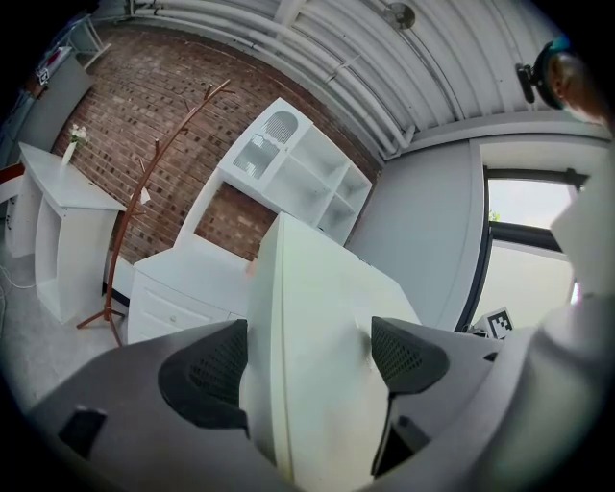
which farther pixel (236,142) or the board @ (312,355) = Pixel (236,142)
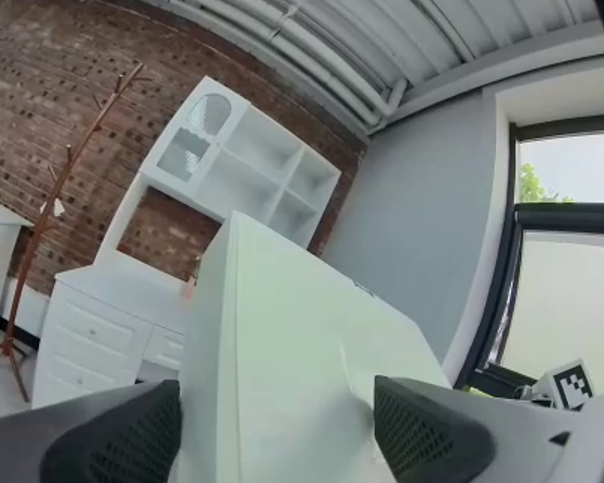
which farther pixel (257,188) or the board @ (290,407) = Pixel (257,188)
